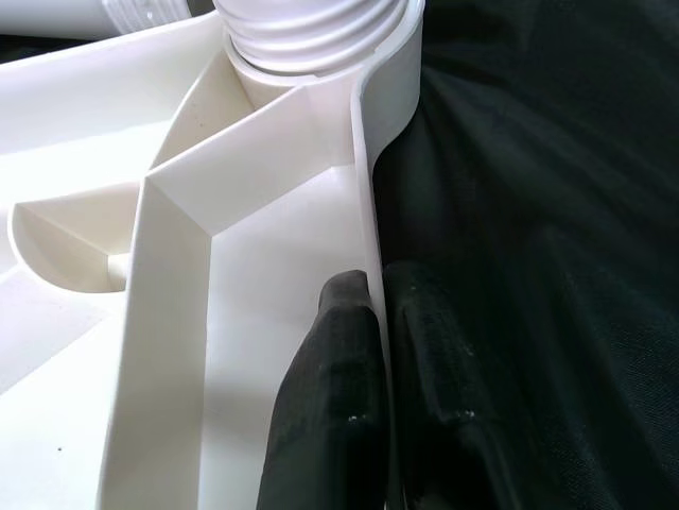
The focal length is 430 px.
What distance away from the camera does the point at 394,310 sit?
0.070 metres

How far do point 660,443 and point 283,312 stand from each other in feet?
0.308

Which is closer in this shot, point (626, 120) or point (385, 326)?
point (385, 326)

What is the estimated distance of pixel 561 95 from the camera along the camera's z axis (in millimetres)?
139

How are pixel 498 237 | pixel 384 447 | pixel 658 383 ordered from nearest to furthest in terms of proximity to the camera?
pixel 384 447
pixel 658 383
pixel 498 237

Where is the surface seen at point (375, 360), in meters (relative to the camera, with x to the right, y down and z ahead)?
(0.005, 0.016, 0.066)

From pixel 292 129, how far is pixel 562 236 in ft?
0.275

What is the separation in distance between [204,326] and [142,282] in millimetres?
22

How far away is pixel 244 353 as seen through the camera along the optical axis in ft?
0.409

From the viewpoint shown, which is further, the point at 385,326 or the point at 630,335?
the point at 630,335

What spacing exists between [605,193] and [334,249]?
7.8cm

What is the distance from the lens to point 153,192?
0.446 ft

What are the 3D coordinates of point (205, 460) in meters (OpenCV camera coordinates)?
(-0.037, 0.056, 0.117)

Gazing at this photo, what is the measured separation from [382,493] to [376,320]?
0.025 metres

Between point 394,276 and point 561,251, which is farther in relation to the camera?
point 561,251

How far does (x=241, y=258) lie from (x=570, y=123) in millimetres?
112

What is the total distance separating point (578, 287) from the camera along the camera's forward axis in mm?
108

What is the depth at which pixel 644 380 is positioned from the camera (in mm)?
96

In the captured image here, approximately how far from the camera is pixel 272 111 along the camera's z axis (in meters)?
0.131

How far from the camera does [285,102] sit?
13.4 cm

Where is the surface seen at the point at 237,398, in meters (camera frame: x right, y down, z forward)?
(-0.030, 0.040, 0.121)

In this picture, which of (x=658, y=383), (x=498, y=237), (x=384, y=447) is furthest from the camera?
(x=498, y=237)

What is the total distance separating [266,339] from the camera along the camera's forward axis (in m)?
0.125
